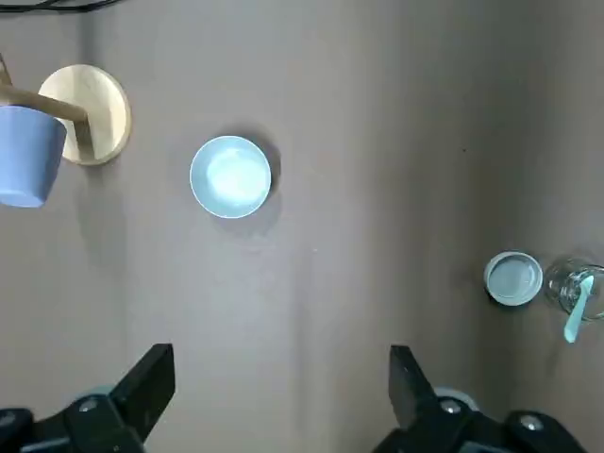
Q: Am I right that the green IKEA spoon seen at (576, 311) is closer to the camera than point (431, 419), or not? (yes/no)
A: no
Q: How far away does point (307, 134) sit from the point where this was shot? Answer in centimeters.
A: 56.2 cm or so.
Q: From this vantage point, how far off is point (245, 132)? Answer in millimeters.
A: Approximately 567 mm.
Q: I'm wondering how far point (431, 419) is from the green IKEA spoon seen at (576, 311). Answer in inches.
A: Around 20.9 in, point to point.
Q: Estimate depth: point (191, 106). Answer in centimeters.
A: Roughly 56.5 cm.
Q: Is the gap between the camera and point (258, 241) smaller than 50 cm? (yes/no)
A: no
